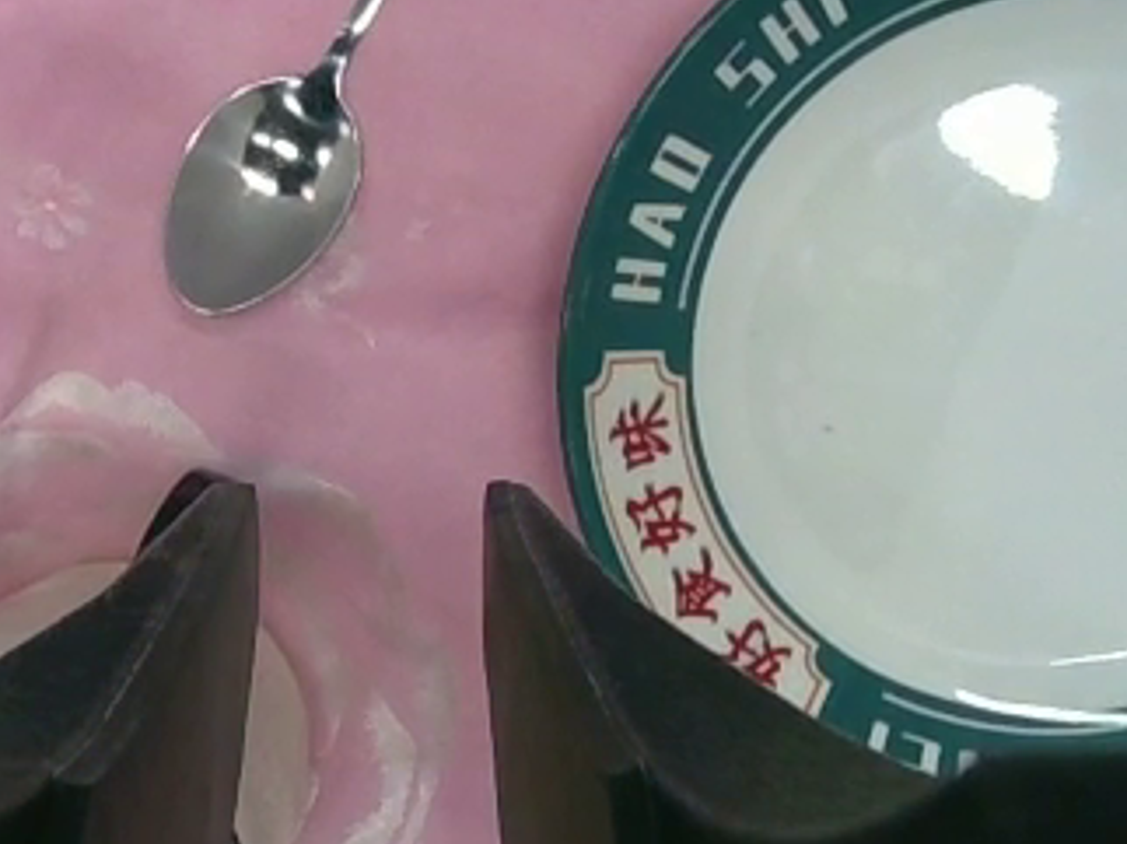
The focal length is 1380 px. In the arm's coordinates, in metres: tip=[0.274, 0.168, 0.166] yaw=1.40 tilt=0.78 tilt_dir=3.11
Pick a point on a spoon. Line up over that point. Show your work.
Spoon: at (267, 194)
Spot straight below the gripper: (463, 358)
Error right in the picture ≈ -0.040 m
Error up in the picture ≈ 0.035 m
Picture right, in the arm's axes = (cos(yaw), sin(yaw)) = (cos(1.40), sin(1.40)) = (0.170, 0.985)
Picture up, in the arm's axes = (-sin(yaw), cos(yaw)) = (-0.985, 0.170)
Move = error right × picture right + error up × picture up = -0.040 × (0.170, 0.985) + 0.035 × (-0.985, 0.170) = (-0.041, -0.033) m
Goal = tip + move = (0.274, 0.168) + (-0.041, -0.033) = (0.233, 0.135) m
Length of the move = √((-0.041)² + (-0.033)²) = 0.053 m
Already lined up (within 0.02 m)? 0.053 ≥ 0.02, so no
